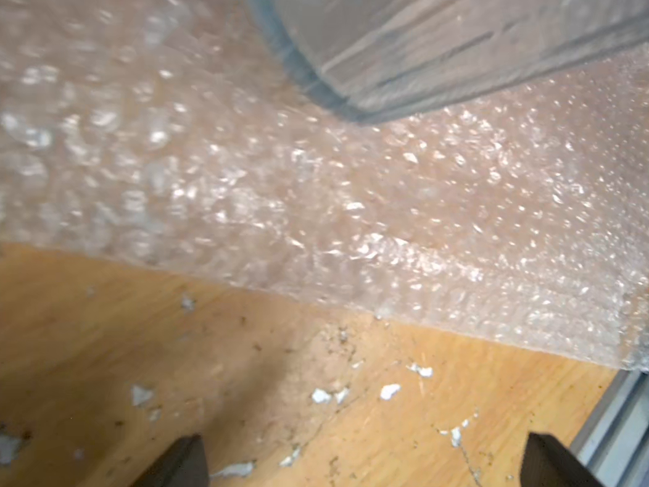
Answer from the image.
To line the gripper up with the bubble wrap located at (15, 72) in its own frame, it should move 8 centimetres to the left and 7 centimetres up.
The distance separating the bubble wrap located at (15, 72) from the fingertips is 11 centimetres.
